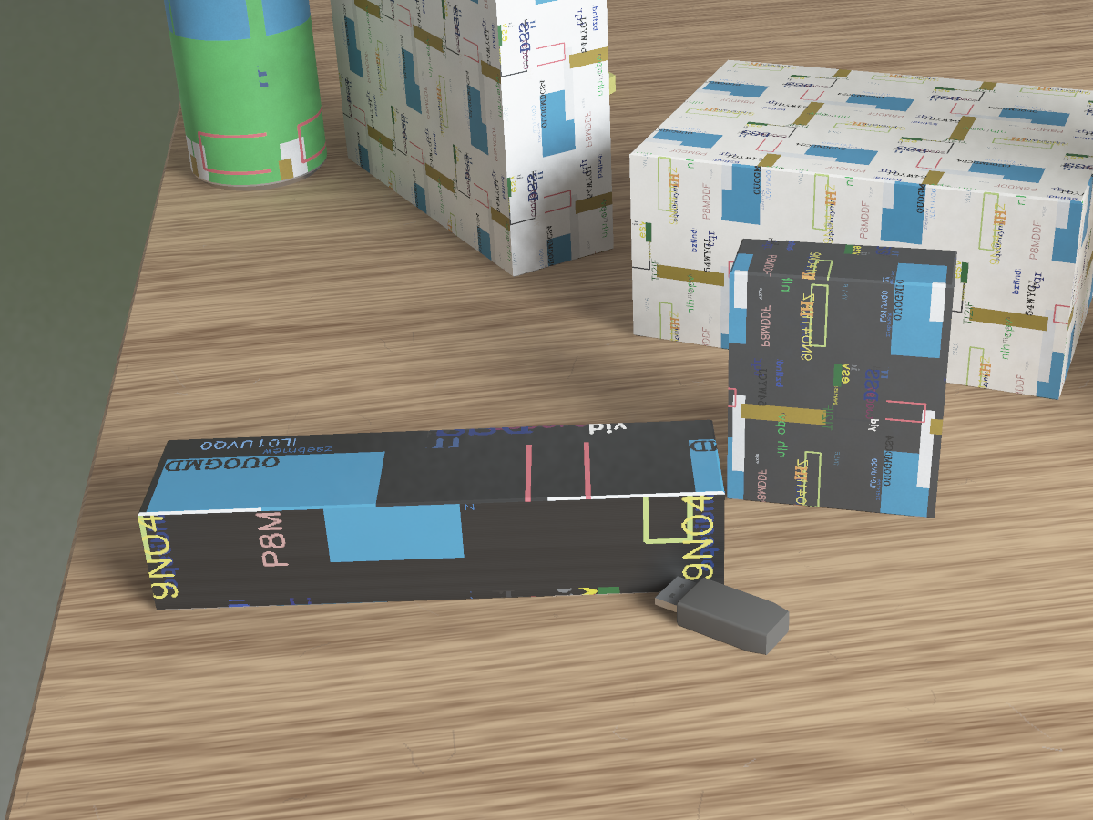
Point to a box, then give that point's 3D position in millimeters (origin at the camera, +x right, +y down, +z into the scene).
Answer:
(877, 189), at (127, -85, 628)

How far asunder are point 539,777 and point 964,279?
27.8cm

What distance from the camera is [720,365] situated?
0.677m

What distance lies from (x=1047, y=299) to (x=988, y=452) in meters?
0.064

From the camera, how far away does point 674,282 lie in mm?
684

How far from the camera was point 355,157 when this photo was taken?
2.942 ft

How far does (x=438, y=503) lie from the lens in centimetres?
52.4

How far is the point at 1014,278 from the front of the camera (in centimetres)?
62.2

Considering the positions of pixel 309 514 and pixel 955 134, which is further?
pixel 955 134

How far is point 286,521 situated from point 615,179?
0.389 m

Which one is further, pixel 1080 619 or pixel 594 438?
pixel 594 438

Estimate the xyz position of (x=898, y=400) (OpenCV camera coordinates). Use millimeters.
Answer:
(119, -3, 552)

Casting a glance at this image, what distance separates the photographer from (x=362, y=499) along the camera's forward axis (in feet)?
1.730

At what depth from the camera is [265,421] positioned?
2.147 ft

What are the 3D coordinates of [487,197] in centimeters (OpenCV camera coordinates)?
(-2.7, -9.9, 76.1)

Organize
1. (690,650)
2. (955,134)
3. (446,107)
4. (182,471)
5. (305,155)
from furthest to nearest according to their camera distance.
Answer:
(305,155), (446,107), (955,134), (182,471), (690,650)

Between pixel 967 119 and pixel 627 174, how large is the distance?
231 mm

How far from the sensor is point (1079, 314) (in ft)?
2.187
